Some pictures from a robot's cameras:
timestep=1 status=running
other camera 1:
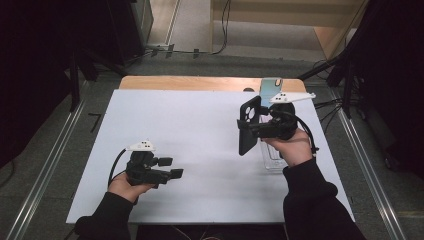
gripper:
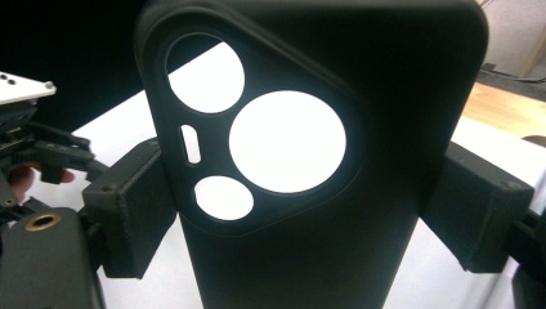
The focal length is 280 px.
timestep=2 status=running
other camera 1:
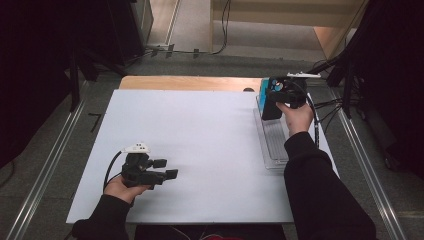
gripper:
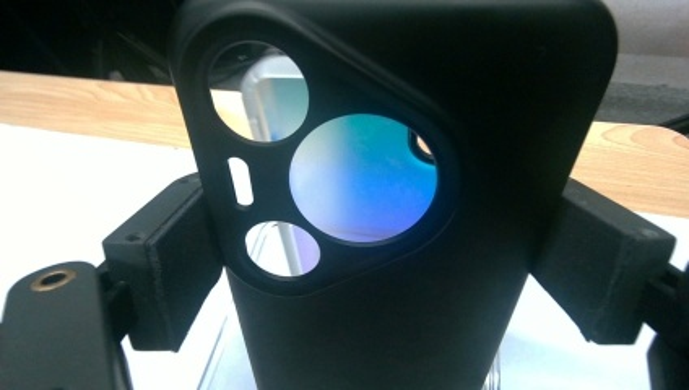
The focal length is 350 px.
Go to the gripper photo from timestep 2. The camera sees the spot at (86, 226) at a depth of 26.9 cm.
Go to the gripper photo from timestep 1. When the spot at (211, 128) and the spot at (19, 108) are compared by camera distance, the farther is the spot at (19, 108).
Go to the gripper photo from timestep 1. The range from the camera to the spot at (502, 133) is 31.7 cm.
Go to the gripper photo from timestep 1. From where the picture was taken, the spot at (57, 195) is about 39.2 cm away.
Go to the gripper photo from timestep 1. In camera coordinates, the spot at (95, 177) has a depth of 28.9 cm.
